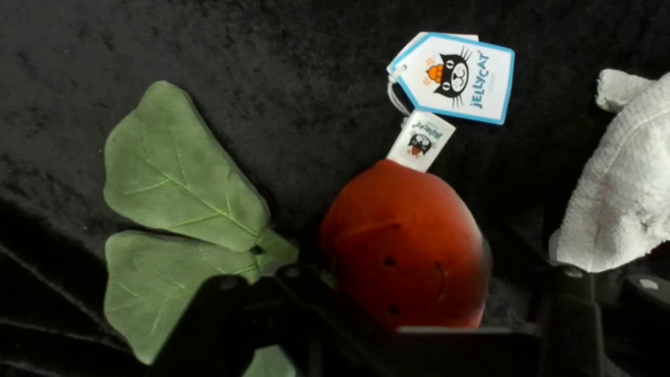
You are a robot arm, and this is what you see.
<question>Along the viewing direction, how far away is the red Jellycat toy at (403, 236), in mm?</question>
<answer>133</answer>
<question>dist point (534, 44) to the red Jellycat toy at (403, 236), in mm?</question>
<answer>106</answer>
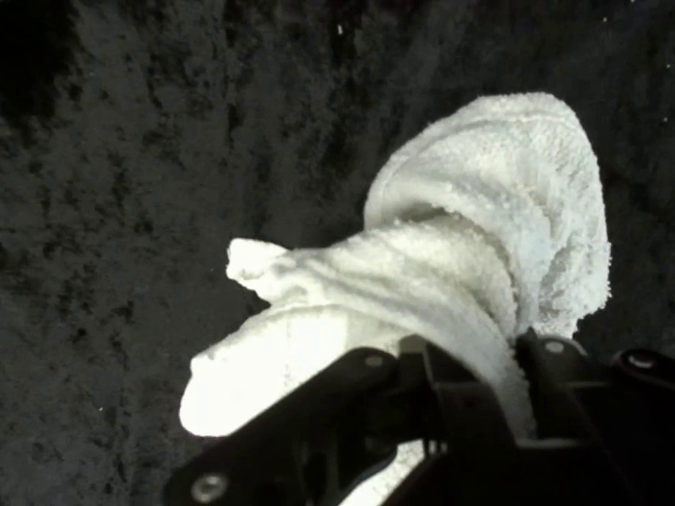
<question>Along the viewing direction, how far away is the crumpled white cloth at (419, 267), in mm?</question>
<answer>138</answer>
<question>dist point (171, 187) to the crumpled white cloth at (419, 267), in mm?</question>
<answer>109</answer>
